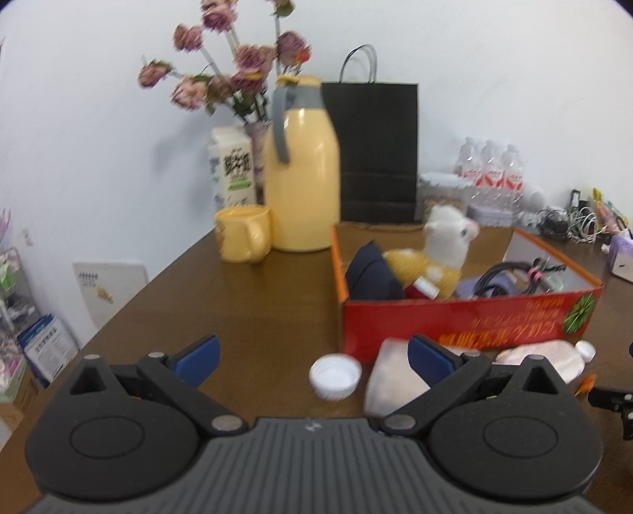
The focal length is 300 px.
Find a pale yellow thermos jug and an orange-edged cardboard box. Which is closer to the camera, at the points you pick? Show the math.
Pale yellow thermos jug: at (302, 159), depth: about 46.1 cm
Orange-edged cardboard box: at (484, 324), depth: about 23.6 cm
Depths: 23.6 < 46.1
Closer: orange-edged cardboard box
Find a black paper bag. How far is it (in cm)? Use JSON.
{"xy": [374, 116], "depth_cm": 55.0}
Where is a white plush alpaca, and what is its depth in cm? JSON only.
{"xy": [449, 233], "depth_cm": 31.0}
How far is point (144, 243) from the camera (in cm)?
84.5
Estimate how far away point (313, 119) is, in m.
0.455
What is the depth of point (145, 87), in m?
0.484
